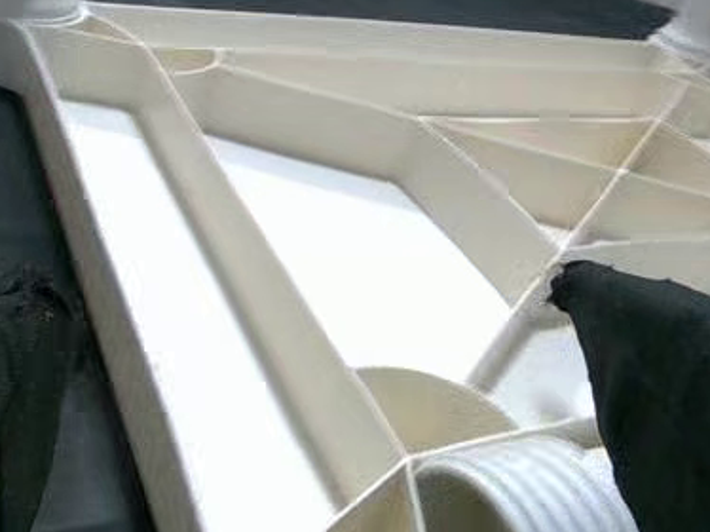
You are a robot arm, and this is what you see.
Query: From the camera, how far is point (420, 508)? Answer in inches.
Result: 6.7 inches from the camera.
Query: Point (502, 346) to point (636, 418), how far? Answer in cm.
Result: 18.3 centimeters or so.
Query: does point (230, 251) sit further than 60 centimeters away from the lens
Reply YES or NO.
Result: NO.
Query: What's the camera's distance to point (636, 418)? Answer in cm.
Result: Close to 9.1 centimeters.
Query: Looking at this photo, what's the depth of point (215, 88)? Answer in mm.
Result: Approximately 348 millimeters.
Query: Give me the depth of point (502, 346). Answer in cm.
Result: 27.2 centimeters from the camera.
